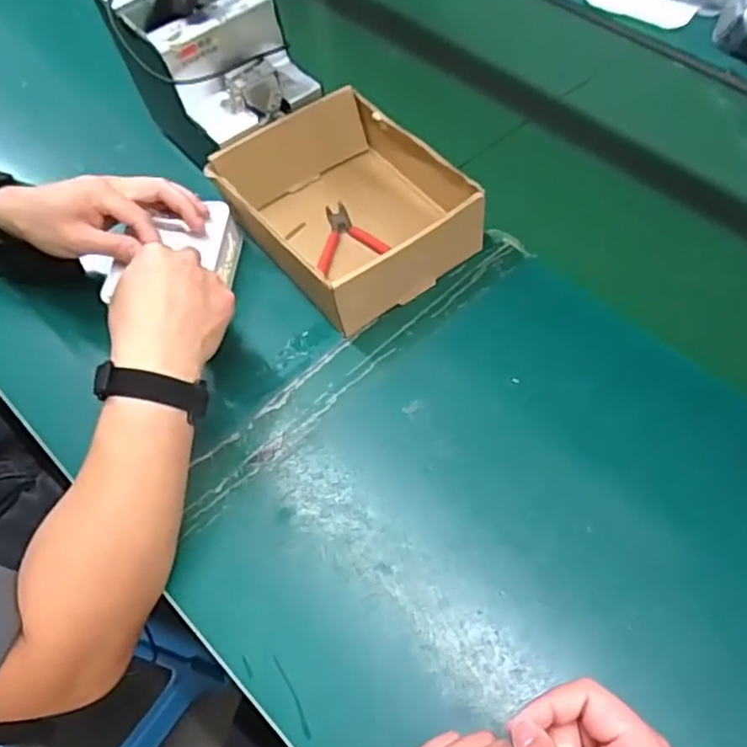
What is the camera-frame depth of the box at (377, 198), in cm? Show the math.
Edge pixels: (285, 115), (420, 295)
Actual size parallel to the image plane ≈ 21.9 cm
Size in pixels = √((420 − 285)² + (295 − 115)²) = 225 px
Focal length ≈ 640 px
Distance = focal length × actual size ÷ size in pixels = 640 × 21.9 ÷ 225 = 62.3 cm
